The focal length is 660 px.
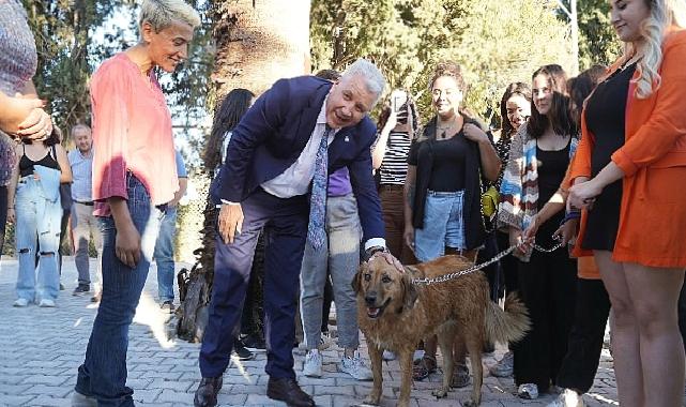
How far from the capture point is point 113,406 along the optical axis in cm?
330

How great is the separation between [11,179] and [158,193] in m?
0.73

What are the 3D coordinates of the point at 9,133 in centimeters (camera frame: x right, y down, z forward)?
(-119, -25, 236)

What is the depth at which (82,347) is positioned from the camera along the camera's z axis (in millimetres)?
5766

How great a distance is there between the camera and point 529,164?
450cm

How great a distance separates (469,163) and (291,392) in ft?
6.79

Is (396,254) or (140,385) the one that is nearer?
(140,385)

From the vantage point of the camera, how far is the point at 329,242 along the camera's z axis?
5.07 m

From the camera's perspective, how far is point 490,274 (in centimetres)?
560

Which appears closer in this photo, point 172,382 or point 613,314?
point 613,314

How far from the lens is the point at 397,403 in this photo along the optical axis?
424cm

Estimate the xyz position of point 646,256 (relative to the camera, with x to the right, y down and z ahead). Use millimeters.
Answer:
(1267, 221, 2756)

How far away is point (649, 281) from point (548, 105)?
1864mm

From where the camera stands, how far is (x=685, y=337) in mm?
3572

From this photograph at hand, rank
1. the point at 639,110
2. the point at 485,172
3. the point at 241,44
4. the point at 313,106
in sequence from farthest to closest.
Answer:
the point at 241,44 > the point at 485,172 > the point at 313,106 > the point at 639,110

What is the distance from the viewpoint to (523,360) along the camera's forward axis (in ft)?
14.8

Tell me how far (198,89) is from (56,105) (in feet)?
14.4

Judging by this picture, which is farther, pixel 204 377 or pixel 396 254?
pixel 396 254

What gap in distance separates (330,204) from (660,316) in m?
2.67

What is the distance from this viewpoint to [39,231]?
7.95 m

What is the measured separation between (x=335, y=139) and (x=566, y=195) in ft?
4.73

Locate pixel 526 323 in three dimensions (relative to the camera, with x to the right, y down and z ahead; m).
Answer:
(1.21, 0.80, 4.38)

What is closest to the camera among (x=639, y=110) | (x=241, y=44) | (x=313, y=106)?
(x=639, y=110)
